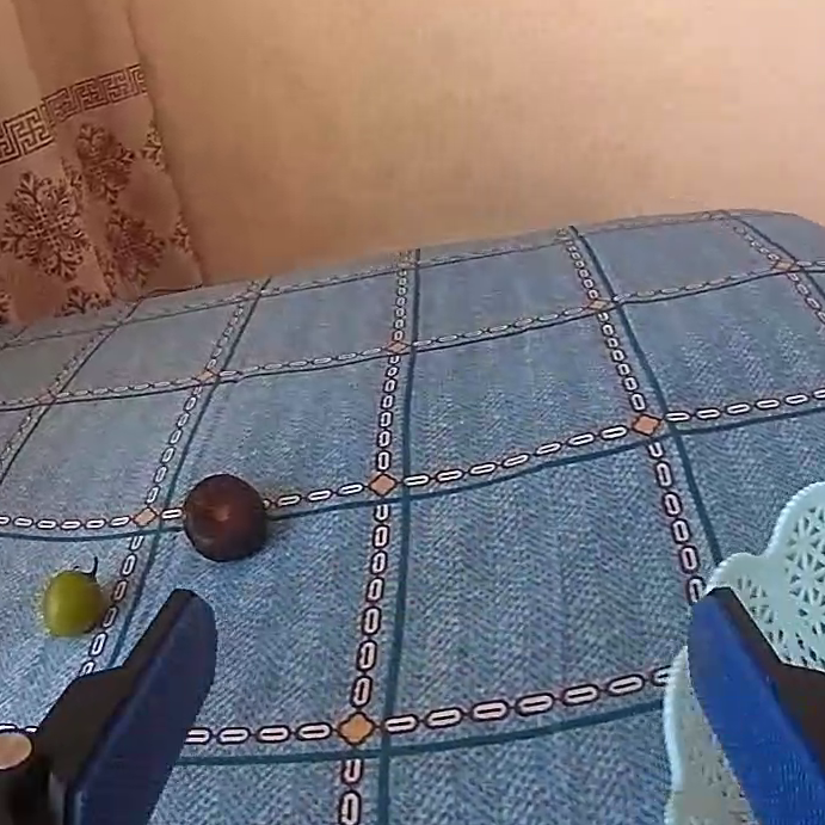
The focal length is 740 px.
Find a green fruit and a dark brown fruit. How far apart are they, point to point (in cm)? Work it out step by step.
Green fruit: pixel (72, 598), depth ≈ 28.8 cm
Dark brown fruit: pixel (225, 518), depth ≈ 31.7 cm
Difference in the image plane ≈ 7.5 cm
Depth difference = 31.7 − 28.8 = 2.9 cm
Distance = √(difference in the image plane² + depth difference²) = √(7.5² + 2.9²) = 8.0 cm
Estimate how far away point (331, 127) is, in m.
1.11
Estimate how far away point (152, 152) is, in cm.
107.5
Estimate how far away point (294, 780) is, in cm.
22.7
